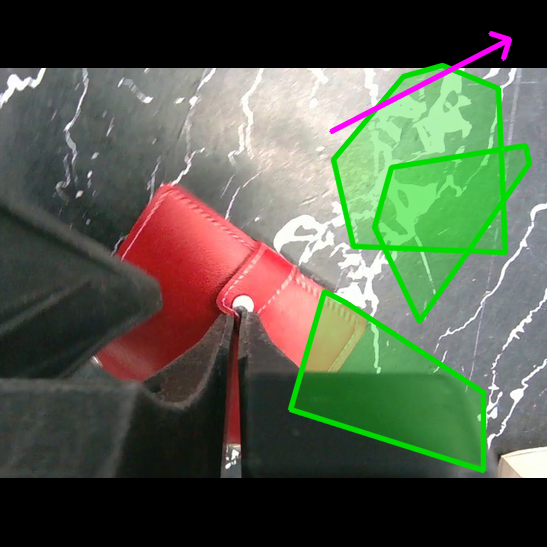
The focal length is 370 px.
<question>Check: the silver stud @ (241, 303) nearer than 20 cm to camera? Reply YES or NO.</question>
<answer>YES</answer>
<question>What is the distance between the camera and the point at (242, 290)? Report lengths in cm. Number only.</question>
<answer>14.7</answer>
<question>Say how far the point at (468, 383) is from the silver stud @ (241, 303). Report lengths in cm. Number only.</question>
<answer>13.2</answer>
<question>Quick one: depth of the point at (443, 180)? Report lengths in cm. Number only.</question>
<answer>16.6</answer>
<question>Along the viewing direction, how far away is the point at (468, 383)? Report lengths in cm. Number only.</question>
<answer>19.5</answer>
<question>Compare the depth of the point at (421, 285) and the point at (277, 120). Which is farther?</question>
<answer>point at (421, 285)</answer>
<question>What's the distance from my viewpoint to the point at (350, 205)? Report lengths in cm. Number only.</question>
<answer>16.3</answer>
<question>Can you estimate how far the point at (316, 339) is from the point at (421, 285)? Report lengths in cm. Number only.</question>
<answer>5.9</answer>
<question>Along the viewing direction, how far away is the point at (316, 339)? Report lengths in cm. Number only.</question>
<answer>15.7</answer>
